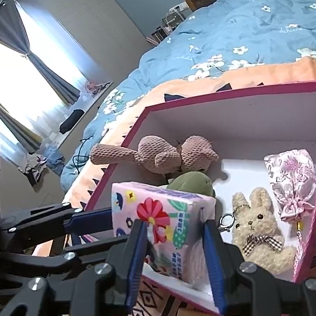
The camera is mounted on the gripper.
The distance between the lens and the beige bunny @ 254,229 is 21 cm.
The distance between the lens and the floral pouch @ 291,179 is 22 cm.
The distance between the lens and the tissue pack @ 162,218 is 12 cm.
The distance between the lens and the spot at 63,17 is 204 cm.
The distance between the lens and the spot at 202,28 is 133 cm.
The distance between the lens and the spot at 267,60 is 59 cm.
